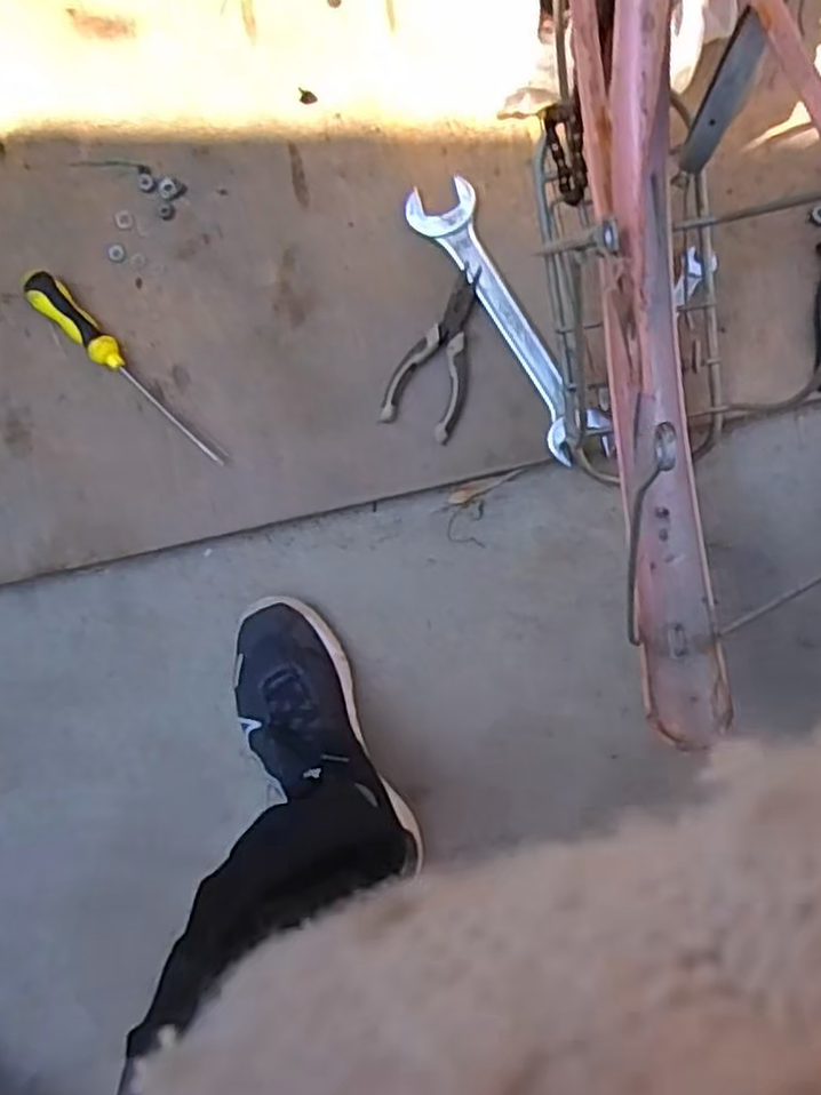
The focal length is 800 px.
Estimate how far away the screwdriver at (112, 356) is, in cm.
73.8
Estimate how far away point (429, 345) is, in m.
0.701
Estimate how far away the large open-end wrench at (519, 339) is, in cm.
71.0
